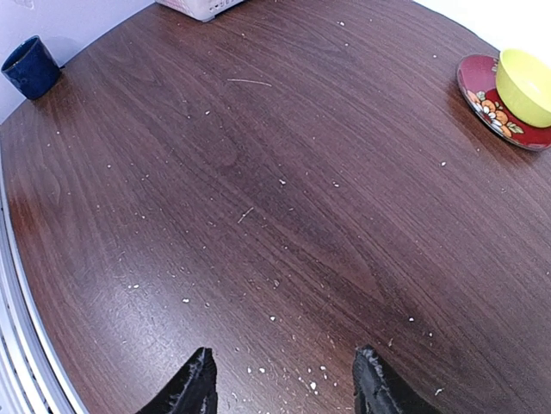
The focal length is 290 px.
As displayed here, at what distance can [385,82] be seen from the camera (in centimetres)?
30.2

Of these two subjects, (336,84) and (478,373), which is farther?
(336,84)

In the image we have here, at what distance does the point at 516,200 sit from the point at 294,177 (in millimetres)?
232

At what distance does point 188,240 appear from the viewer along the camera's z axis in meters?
0.244

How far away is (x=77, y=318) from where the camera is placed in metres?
0.219

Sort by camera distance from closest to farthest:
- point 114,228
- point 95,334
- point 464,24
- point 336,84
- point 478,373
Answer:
point 478,373 → point 95,334 → point 114,228 → point 336,84 → point 464,24

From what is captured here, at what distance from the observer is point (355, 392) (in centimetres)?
18.3

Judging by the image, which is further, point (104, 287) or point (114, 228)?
point (114, 228)

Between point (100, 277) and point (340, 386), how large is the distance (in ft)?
0.756

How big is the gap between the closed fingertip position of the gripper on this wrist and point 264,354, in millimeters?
124

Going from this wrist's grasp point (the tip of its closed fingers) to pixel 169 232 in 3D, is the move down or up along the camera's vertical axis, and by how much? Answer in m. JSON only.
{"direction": "up", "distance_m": 0.030}

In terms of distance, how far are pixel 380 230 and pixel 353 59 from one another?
21.9 cm

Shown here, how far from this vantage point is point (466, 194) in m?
0.239

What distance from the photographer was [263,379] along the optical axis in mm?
193

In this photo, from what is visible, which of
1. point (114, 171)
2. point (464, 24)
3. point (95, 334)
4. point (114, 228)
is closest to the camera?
point (95, 334)

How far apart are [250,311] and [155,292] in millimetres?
85

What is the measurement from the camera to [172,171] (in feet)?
0.901

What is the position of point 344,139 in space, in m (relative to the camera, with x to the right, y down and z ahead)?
(0.063, -0.063, 0.273)

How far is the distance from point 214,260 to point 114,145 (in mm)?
190

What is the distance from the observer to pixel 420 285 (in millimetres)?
212

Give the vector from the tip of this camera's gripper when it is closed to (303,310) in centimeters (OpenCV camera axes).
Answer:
(1.7, 2.5, 12.1)

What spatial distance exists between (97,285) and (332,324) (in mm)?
214

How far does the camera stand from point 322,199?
24.9cm

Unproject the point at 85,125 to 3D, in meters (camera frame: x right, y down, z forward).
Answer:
(-0.258, -0.106, 0.320)

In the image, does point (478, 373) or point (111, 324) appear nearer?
point (478, 373)

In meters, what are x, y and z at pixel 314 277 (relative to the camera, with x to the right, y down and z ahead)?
(0.027, 0.056, 0.223)

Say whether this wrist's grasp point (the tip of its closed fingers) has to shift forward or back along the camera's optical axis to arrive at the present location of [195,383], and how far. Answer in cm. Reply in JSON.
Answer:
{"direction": "back", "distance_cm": 2.1}
